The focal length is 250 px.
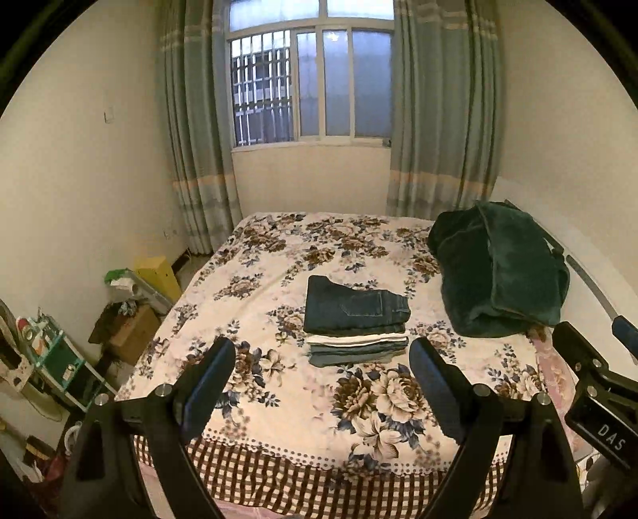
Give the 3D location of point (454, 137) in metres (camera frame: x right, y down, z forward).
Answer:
(0.979, -0.966, 1.412)

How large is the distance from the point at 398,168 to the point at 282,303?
4.285ft

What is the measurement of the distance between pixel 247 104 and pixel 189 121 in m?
0.520

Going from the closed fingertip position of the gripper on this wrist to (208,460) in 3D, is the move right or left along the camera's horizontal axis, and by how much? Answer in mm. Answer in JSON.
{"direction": "left", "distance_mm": 323}

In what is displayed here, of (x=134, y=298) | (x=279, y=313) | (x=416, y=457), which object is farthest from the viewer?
(x=134, y=298)

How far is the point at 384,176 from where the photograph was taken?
5.682ft

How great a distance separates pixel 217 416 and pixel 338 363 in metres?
0.445

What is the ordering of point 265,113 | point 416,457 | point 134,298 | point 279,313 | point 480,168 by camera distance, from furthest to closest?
point 265,113 > point 480,168 > point 134,298 > point 279,313 > point 416,457

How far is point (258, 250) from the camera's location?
1376 mm

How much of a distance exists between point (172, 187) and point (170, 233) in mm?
437

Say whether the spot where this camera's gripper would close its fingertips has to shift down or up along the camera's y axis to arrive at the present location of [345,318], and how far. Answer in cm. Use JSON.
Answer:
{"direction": "down", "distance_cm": 11.2}

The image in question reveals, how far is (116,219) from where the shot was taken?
127.8 cm

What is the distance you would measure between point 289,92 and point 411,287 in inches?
68.34

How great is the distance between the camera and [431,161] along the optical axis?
1.555 metres

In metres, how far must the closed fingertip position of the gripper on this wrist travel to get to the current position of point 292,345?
0.765

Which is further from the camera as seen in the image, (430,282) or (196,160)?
(196,160)

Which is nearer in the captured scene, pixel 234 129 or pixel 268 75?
pixel 268 75

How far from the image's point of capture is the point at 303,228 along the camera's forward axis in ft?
5.170

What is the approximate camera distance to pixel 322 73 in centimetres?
143.8

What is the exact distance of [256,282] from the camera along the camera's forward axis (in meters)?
1.144

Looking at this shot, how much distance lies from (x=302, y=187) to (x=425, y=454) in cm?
185.9

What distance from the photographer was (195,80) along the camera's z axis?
4.180 feet

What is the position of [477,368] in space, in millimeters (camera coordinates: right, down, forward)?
(581, 371, 717)

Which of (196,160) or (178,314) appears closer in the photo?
(178,314)

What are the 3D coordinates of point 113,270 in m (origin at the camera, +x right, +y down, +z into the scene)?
(-1.407, 0.012, 1.194)

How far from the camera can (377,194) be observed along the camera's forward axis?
1.821m

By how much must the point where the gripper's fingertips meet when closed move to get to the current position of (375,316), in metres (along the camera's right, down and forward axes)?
(0.157, 0.105, 0.566)
